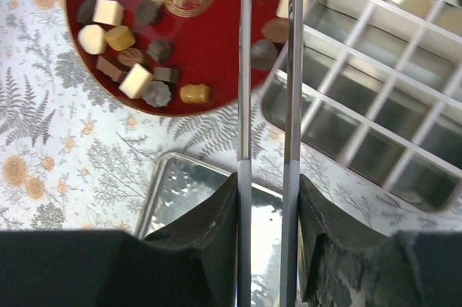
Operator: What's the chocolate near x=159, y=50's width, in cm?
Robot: 2.4 centimeters
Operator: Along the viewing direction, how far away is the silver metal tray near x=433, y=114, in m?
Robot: 0.244 meters
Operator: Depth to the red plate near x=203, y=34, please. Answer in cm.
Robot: 33.7 centimeters
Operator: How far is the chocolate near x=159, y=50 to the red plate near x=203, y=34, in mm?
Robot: 51 millimeters
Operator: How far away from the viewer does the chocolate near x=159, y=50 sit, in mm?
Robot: 323 millimeters
